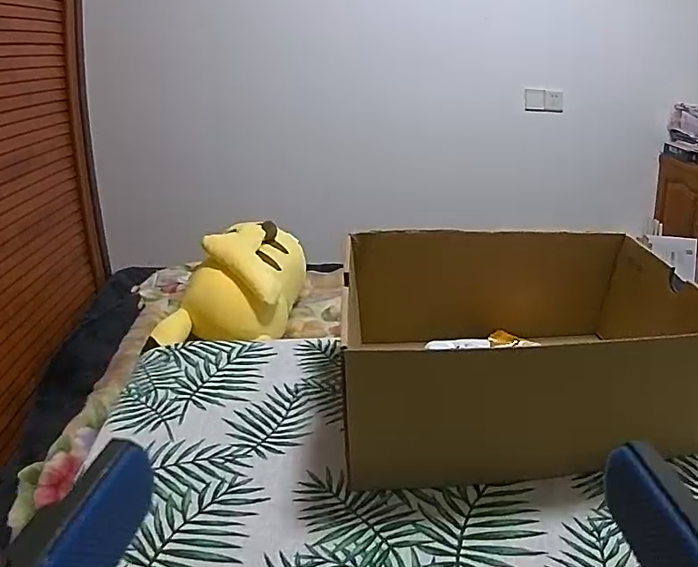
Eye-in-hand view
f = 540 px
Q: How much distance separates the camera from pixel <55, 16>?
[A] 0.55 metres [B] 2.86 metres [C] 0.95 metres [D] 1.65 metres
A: C
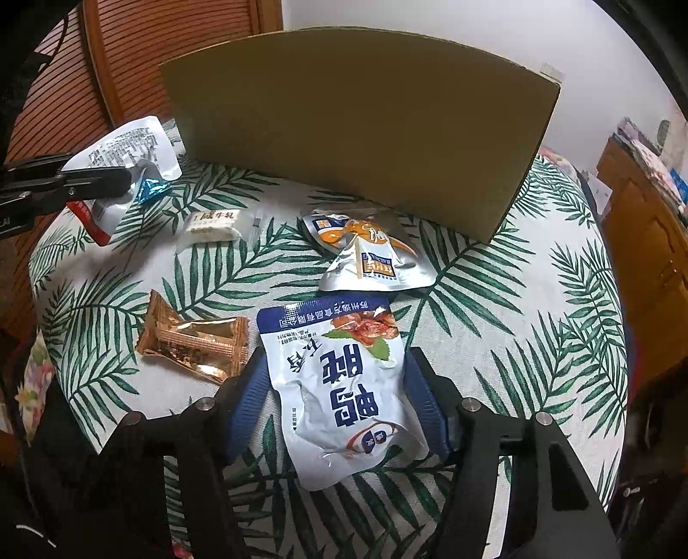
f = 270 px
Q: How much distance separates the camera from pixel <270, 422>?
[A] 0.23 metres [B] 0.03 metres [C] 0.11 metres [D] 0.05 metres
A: C
